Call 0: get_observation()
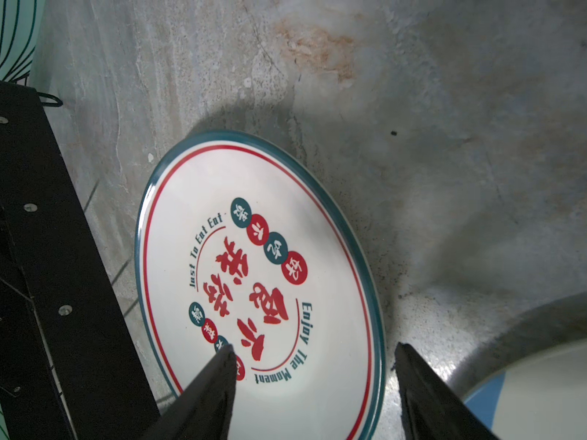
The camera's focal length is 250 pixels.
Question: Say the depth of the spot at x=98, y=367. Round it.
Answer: 21 centimeters

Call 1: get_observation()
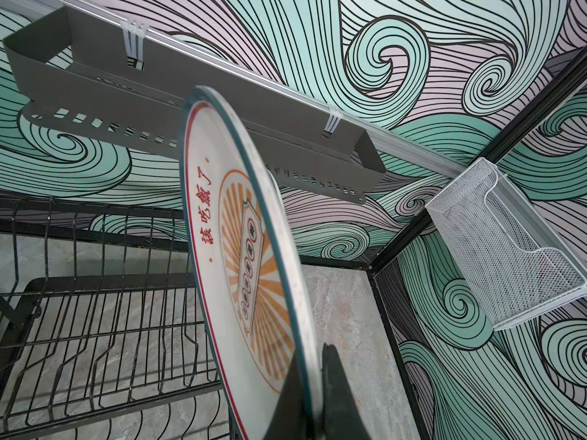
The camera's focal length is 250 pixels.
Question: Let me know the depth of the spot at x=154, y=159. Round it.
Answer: 47 centimeters

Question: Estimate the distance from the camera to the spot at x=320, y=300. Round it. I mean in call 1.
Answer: 66 centimeters

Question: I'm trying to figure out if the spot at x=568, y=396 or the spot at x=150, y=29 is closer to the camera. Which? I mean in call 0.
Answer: the spot at x=568, y=396

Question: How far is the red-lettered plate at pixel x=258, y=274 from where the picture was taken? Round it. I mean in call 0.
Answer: 16 centimeters

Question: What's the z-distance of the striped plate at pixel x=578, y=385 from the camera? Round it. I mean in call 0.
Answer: 8 centimeters

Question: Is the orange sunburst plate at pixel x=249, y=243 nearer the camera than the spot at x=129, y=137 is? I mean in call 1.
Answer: yep

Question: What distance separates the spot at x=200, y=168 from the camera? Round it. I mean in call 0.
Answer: 16 centimeters

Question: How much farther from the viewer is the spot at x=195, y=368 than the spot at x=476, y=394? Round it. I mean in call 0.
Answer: 10 centimeters

